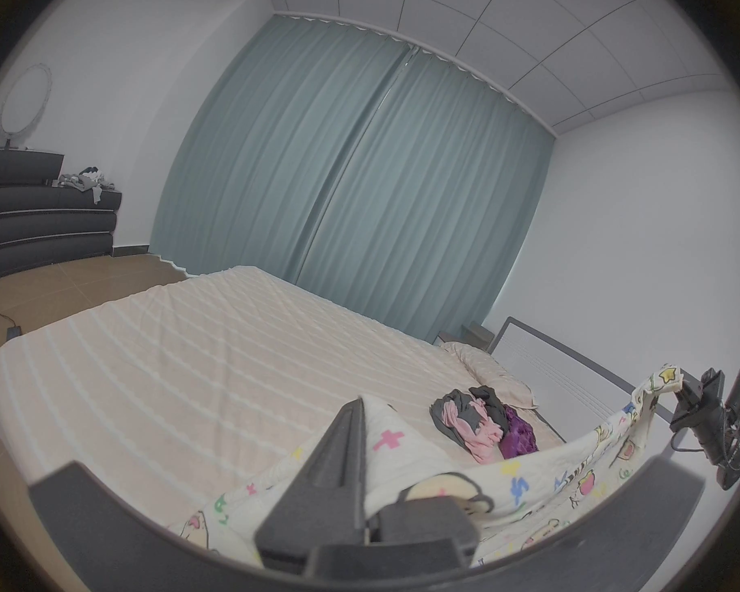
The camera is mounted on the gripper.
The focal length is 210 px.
please estimate depth for point column 512, row 183
Measure in m. Answer: 1.58 meters
Where along the depth axis is point column 493, row 346, counting from the camera (m)? Answer: 1.58 meters
Camera distance of point column 529, row 129 (m)? Answer: 1.45 meters
How much farther into the scene does point column 421, row 296 lie than point column 271, row 311 (m)? Answer: 0.88 meters
